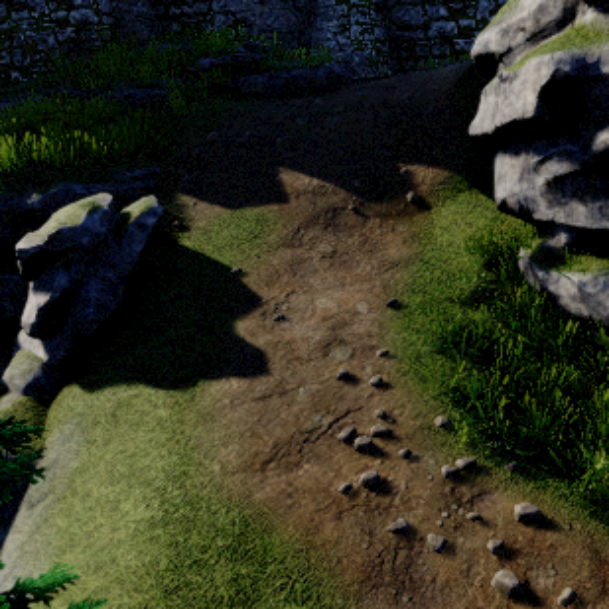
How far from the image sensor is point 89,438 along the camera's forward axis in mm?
10050

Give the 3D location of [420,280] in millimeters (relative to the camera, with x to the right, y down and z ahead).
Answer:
(2305, -431, 12043)

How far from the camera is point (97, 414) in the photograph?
33.9ft

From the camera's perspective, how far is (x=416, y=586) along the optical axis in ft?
21.8

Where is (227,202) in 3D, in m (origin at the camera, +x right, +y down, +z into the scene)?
(-1.60, -2.25, 14.90)

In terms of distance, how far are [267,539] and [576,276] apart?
626 cm

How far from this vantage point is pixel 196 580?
703 cm

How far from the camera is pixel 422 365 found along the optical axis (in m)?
9.86

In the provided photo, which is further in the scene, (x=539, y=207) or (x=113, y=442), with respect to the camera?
(x=539, y=207)

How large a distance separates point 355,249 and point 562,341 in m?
4.98

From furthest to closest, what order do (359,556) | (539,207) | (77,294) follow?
(77,294), (539,207), (359,556)

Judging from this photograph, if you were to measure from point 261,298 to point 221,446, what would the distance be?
370cm

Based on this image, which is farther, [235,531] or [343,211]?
[343,211]

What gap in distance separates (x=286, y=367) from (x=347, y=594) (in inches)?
160

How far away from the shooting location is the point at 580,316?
9.93m

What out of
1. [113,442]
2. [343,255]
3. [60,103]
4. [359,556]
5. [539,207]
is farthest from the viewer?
[60,103]

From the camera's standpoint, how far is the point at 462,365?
8876 millimetres

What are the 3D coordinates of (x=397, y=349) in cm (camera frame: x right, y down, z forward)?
(157, 77, 1024)

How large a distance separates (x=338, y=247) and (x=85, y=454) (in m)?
6.24

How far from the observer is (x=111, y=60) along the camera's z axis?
19314mm

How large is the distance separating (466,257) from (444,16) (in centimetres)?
1574

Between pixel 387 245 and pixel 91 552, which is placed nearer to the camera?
pixel 91 552

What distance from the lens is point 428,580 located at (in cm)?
668
